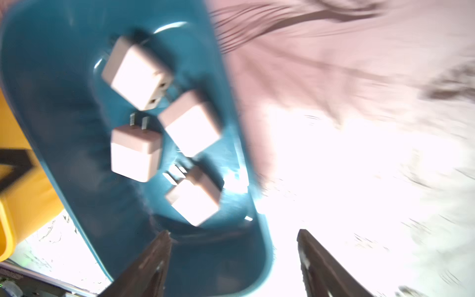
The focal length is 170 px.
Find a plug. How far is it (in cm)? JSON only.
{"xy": [136, 74], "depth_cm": 14.5}
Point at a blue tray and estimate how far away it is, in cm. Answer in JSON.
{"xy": [58, 35], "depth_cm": 14.2}
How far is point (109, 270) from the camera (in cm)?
17.2
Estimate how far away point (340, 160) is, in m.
0.168
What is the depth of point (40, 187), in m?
0.186
